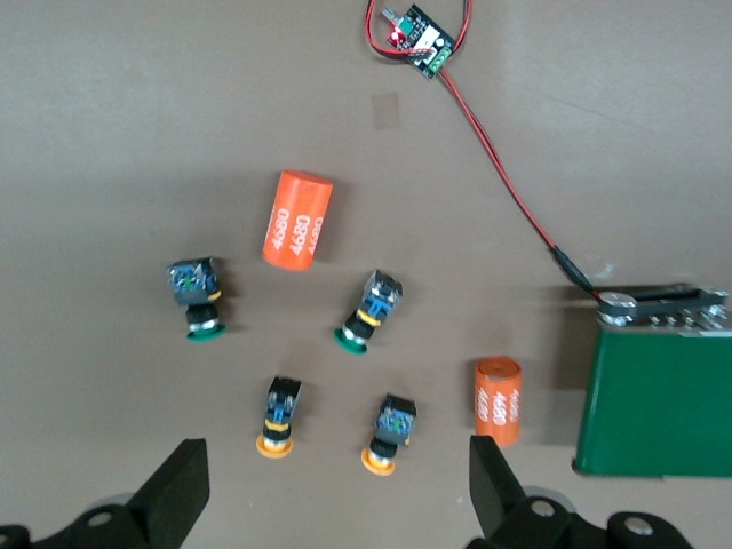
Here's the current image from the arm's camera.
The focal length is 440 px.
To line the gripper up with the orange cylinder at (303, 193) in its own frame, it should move 1.8 inches to the left and 4.6 inches up.
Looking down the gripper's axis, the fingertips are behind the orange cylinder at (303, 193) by 8.8 inches.
